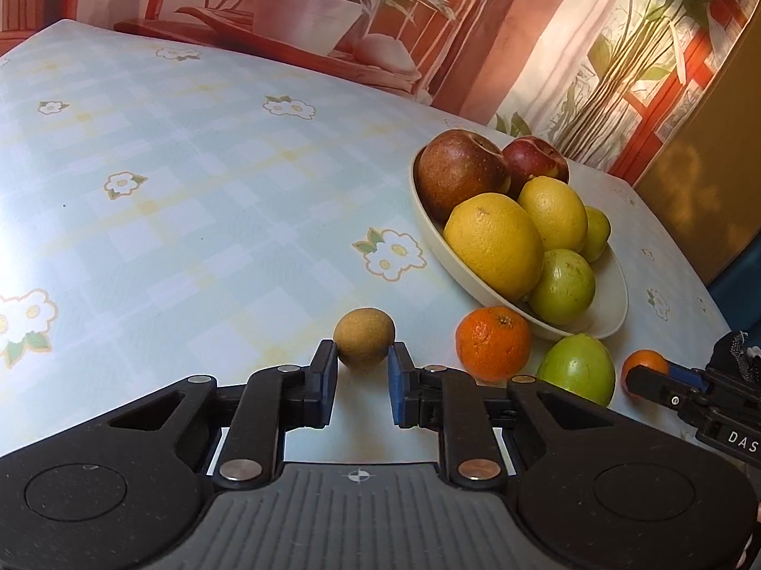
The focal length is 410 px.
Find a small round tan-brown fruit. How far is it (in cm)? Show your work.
Location: (364, 336)
Endpoints: (333, 338), (394, 338)
Apparent size = 394 - 333 = 61 px
True size: about 2.3 cm
Depth = focal length * true size / apparent size = 410 * 2.3 / 61 = 15.5 cm
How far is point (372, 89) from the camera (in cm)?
39.5
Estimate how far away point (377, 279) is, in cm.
21.2
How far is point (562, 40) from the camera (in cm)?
46.9
